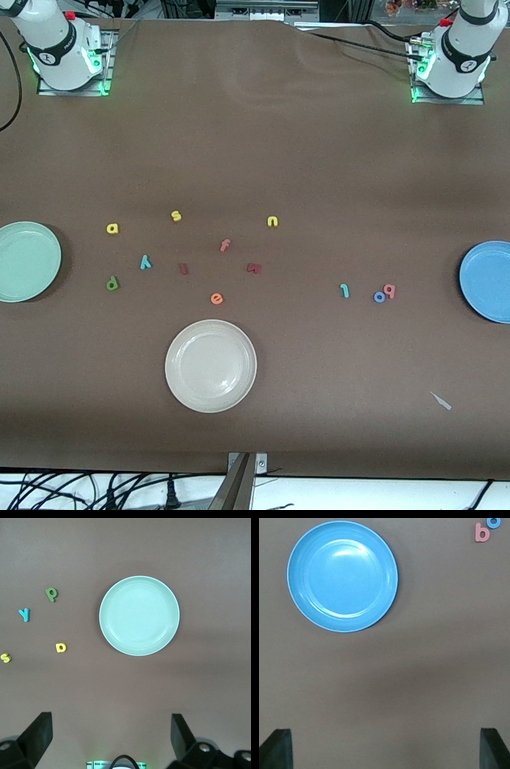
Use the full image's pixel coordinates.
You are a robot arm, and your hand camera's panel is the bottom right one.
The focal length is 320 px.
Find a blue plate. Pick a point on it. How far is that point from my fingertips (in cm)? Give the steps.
Where the fingertips would meet: at (387, 735), depth ≈ 16.4 cm
Blue plate: at (344, 577), depth ≈ 58.4 cm
Forward = object depth − fingertip depth = 58.4 − 16.4 = 42.0 cm
Right of the fingertips ≈ -10.5 cm
Down from the fingertips ≈ -13.0 cm
Total distance = √(forward² + right² + down²) = √(42.0² + (-10.5)² + (-13.0)²) = 45.2 cm
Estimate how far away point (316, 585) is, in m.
0.586
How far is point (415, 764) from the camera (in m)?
0.656
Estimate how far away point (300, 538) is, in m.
0.578
